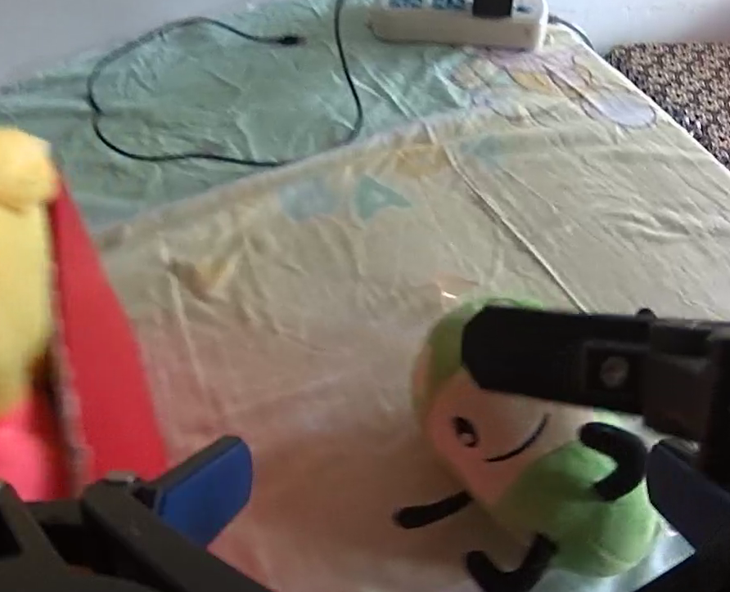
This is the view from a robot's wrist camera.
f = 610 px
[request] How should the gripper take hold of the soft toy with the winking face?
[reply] Close the jaws gently around its plump body rather than pulling on its thin black limbs.
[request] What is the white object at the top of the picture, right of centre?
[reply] A power strip
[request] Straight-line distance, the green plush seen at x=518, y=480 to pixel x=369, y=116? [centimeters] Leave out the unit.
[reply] 33.2
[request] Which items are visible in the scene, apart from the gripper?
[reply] Green plush toy, yellow and red item, black cable, power strip, printed sheet, patterned fabric
